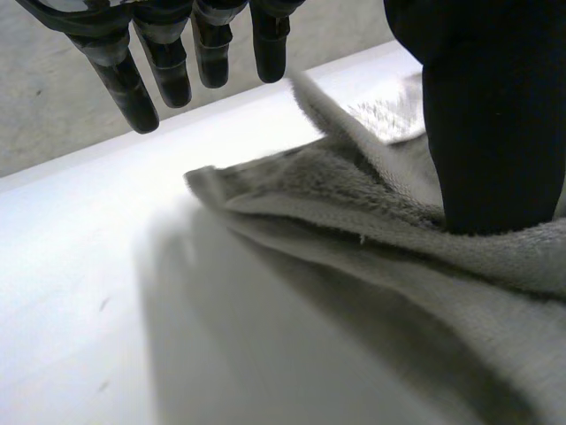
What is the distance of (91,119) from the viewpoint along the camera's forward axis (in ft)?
1.891

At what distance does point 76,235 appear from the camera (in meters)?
0.239

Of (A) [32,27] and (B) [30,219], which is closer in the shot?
(B) [30,219]

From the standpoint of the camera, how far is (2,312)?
17.7 centimetres

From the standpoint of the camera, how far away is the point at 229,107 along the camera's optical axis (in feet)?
1.762

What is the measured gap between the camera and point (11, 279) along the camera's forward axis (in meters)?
0.206

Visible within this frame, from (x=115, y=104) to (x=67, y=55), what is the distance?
0.309 feet

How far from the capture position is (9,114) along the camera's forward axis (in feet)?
1.734

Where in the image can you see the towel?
[354, 221]

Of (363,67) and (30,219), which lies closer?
(30,219)

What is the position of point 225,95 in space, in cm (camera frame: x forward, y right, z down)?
(65.6, -11.1, -22.8)

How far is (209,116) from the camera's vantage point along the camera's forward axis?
52.0 cm

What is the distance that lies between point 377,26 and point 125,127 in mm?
558

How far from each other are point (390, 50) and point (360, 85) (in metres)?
0.230

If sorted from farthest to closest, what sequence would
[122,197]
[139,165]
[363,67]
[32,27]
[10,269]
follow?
1. [363,67]
2. [32,27]
3. [139,165]
4. [122,197]
5. [10,269]

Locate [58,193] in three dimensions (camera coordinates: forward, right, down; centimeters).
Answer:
(35.7, -23.3, -2.3)

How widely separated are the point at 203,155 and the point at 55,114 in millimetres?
381

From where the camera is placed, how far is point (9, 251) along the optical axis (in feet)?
0.817
